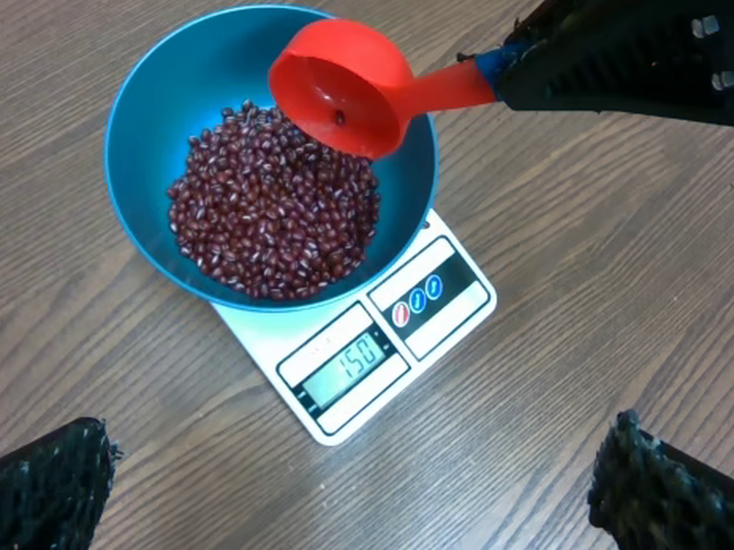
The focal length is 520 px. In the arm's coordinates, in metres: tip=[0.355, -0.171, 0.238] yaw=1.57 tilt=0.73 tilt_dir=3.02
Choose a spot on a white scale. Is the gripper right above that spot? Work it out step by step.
White scale: pixel (345, 351)
Spot straight below the gripper: (317, 418)
Gap right in the image ≈ 0.016 m
Gap up in the image ≈ 0.041 m
Image right, in the arm's axes = (cos(yaw), sin(yaw)) = (cos(1.57), sin(1.57)) = (0.001, 1.000)
Image up, in the arm's axes = (-sin(yaw), cos(yaw)) = (-1.000, 0.001)
Move = gap right × image right + gap up × image up = 0.016 × (0.001, 1.000) + 0.041 × (-1.000, 0.001) = (-0.041, 0.016) m
New position = tip + move = (0.355, -0.171) + (-0.041, 0.016) = (0.314, -0.155) m
Distance to move = √((-0.041)² + 0.016²) = 0.044 m
Lined up (within 0.02 m)? 0.044 ≥ 0.02, so no
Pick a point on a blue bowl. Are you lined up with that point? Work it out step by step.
Blue bowl: pixel (204, 68)
Spot straight below the gripper: (317, 418)
Gap right in the image ≈ -0.073 m
Gap up in the image ≈ 0.194 m
Image right, in the arm's axes = (cos(yaw), sin(yaw)) = (cos(1.57), sin(1.57)) = (0.001, 1.000)
Image up, in the arm's axes = (-sin(yaw), cos(yaw)) = (-1.000, 0.001)
Move = gap right × image right + gap up × image up = -0.073 × (0.001, 1.000) + 0.194 × (-1.000, 0.001) = (-0.194, -0.073) m
New position = tip + move = (0.355, -0.171) + (-0.194, -0.073) = (0.161, -0.244) m
Distance to move = √((-0.194)² + (-0.073)²) = 0.207 m
Lined up (within 0.02 m)? 0.207 ≥ 0.02, so no
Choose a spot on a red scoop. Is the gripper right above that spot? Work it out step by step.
Red scoop: pixel (351, 97)
Spot straight below the gripper: (317, 418)
Gap right in the image ≈ 0.006 m
Gap up in the image ≈ 0.138 m
Image right, in the arm's axes = (cos(yaw), sin(yaw)) = (cos(1.57), sin(1.57)) = (0.001, 1.000)
Image up, in the arm's axes = (-sin(yaw), cos(yaw)) = (-1.000, 0.001)
Move = gap right × image right + gap up × image up = 0.006 × (0.001, 1.000) + 0.138 × (-1.000, 0.001) = (-0.138, 0.006) m
New position = tip + move = (0.355, -0.171) + (-0.138, 0.006) = (0.217, -0.165) m
Distance to move = √((-0.138)² + 0.006²) = 0.138 m
Lined up (within 0.02 m)? 0.138 ≥ 0.02, so no
